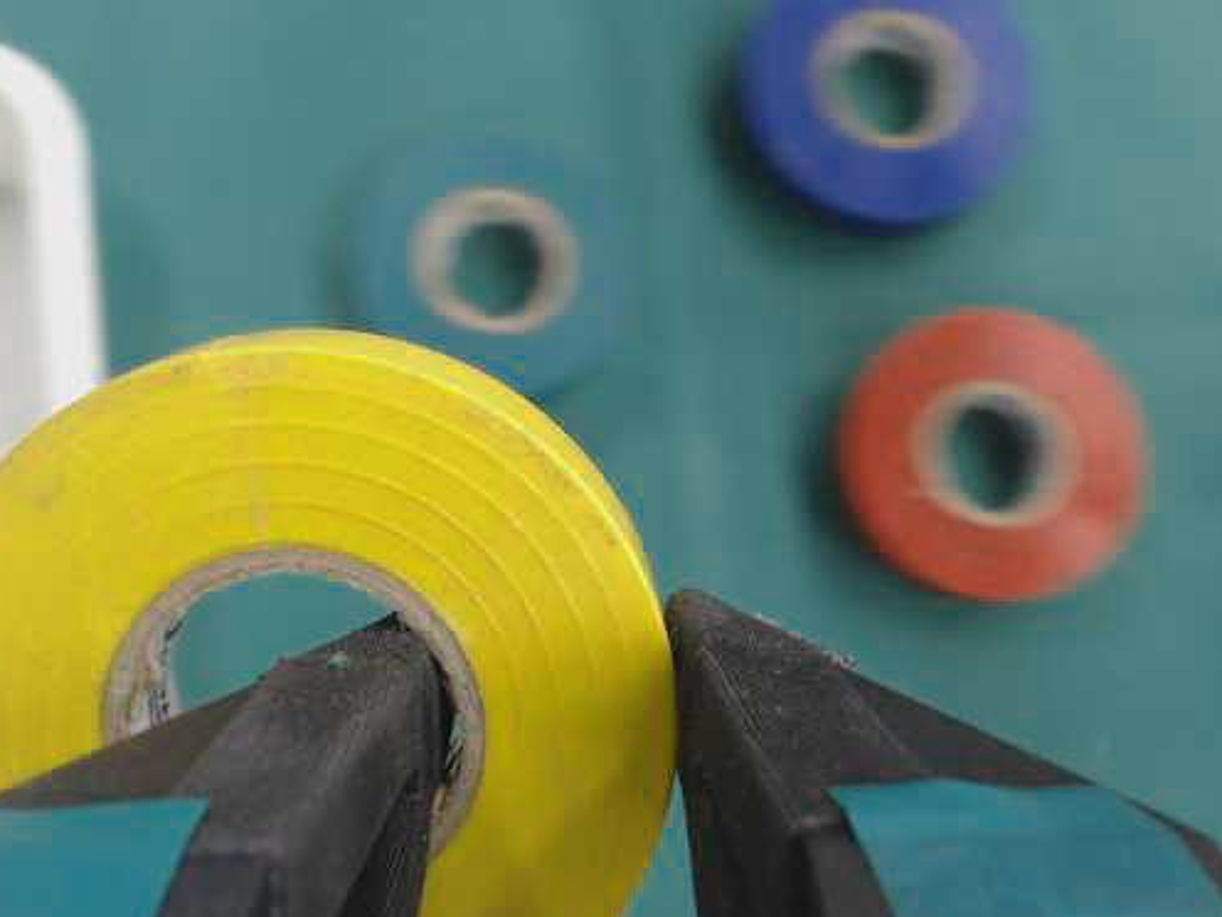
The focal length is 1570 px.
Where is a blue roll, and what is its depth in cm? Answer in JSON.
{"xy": [922, 173], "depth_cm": 41.6}
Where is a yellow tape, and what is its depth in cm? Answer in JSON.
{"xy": [370, 449], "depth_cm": 14.0}
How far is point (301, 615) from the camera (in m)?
0.422
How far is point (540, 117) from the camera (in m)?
0.435
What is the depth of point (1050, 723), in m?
0.420
